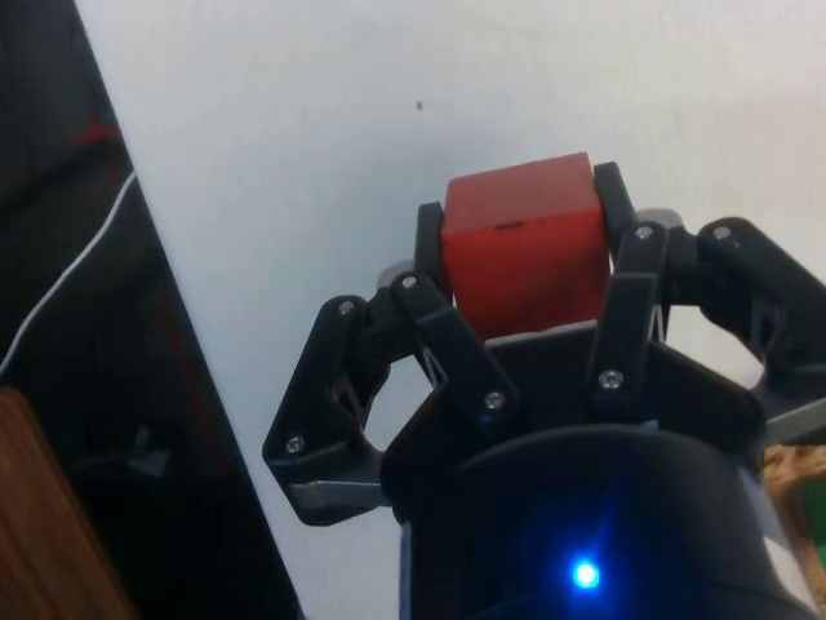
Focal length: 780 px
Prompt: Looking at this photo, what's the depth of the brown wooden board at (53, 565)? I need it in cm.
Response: 69.9 cm.

